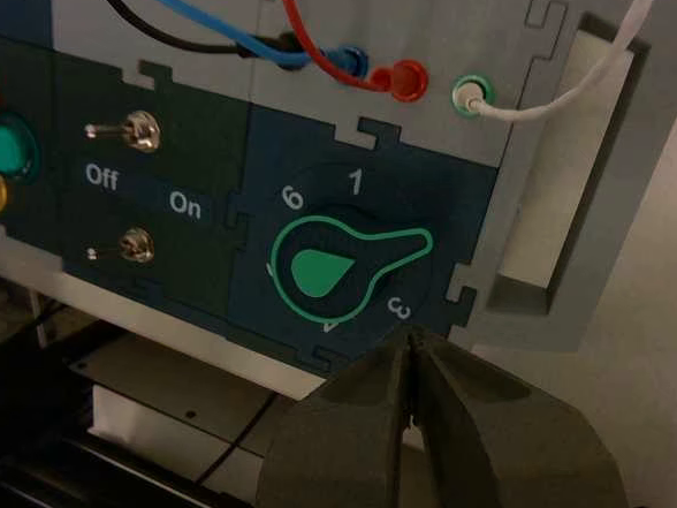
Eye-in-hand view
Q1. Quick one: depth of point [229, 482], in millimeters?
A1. 505 millimeters.

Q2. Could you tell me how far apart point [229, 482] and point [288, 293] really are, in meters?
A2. Approximately 0.395 meters.

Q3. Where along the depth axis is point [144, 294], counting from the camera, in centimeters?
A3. Around 24.6 centimeters.

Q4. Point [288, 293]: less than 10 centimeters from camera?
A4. nope

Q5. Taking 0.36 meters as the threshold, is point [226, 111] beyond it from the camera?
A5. nope

